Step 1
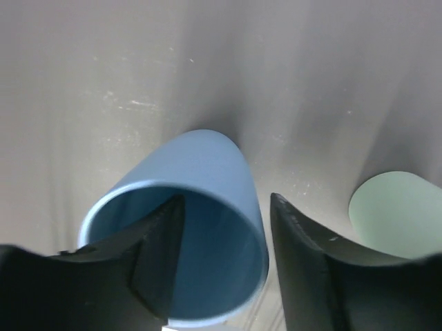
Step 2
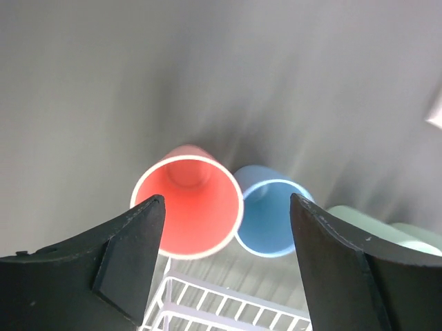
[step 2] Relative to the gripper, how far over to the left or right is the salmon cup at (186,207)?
Left 4.2 cm
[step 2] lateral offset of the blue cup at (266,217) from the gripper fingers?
Right 4.6 cm
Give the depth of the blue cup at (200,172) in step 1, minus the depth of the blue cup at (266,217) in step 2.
-20.1 cm
